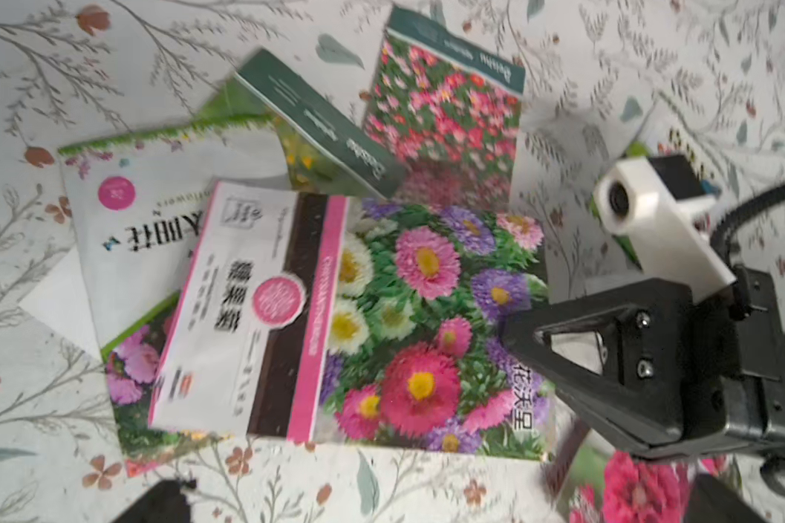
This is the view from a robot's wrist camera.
The white packet @ (146, 230), compared to the aster packet @ (369, 330), appears on the left side in the image.
Vertical direction in the photo, the white packet @ (146, 230) to the aster packet @ (369, 330): down.
